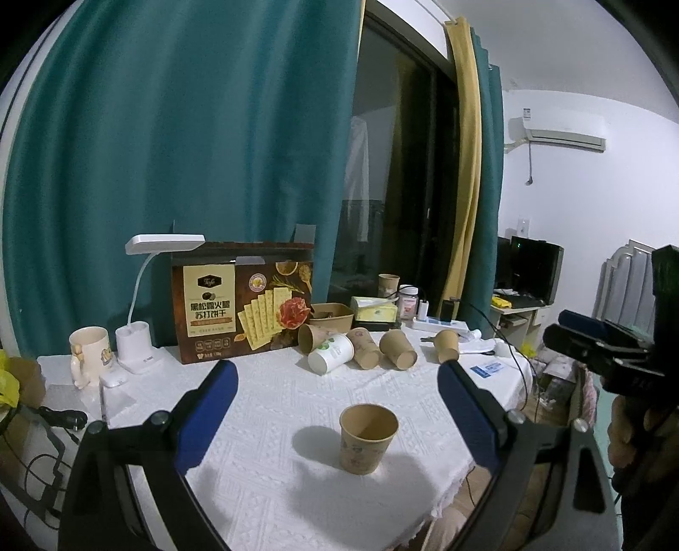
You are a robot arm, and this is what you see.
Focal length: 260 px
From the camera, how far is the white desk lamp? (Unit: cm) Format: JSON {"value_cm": 42.6}
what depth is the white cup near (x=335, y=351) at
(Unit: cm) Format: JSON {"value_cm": 54.1}
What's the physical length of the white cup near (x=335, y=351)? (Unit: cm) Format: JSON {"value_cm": 10.5}
